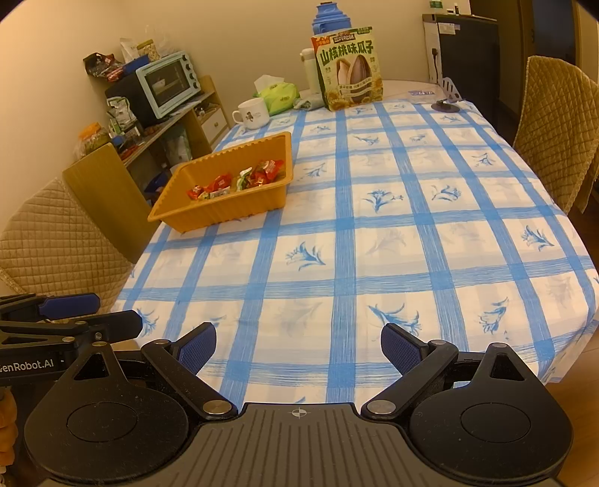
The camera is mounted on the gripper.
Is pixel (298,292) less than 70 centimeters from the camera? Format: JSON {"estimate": true}
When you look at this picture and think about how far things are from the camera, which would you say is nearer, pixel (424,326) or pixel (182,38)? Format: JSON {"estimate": "pixel (424,326)"}
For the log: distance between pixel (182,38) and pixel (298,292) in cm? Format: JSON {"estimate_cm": 167.4}
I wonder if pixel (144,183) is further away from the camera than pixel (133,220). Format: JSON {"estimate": true}
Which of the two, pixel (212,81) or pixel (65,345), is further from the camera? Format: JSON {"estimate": "pixel (212,81)"}
